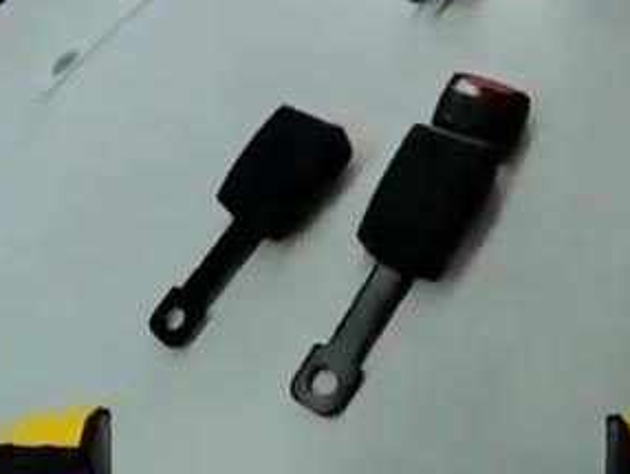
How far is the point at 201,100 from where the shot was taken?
1.136ft

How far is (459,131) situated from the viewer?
0.818 ft

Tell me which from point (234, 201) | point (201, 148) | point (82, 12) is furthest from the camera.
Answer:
point (82, 12)

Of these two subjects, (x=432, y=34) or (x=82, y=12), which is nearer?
(x=432, y=34)

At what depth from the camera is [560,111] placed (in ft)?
0.86

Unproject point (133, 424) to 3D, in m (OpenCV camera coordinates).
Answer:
(-0.102, 0.105, 0.233)

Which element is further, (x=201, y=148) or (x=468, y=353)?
(x=201, y=148)

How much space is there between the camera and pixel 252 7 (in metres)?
0.40

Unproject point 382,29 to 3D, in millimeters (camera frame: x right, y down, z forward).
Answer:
(51, -162, 339)

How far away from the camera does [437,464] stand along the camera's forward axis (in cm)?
19.0

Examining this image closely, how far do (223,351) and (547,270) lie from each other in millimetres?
174

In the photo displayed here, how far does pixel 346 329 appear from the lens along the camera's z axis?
22.9cm

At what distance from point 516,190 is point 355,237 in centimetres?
9.4

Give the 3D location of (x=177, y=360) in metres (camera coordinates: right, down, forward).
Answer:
(-0.077, 0.069, 0.247)

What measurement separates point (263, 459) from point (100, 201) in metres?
0.22

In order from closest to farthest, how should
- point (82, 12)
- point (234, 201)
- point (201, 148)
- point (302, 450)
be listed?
1. point (302, 450)
2. point (234, 201)
3. point (201, 148)
4. point (82, 12)

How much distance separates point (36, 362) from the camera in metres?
0.27

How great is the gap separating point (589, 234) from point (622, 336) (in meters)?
0.06

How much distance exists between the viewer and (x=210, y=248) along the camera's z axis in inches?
10.89

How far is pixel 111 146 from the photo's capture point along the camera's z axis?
1.142 feet

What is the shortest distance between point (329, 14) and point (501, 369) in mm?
309

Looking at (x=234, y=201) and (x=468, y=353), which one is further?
(x=234, y=201)

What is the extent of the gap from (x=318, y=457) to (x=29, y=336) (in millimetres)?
215
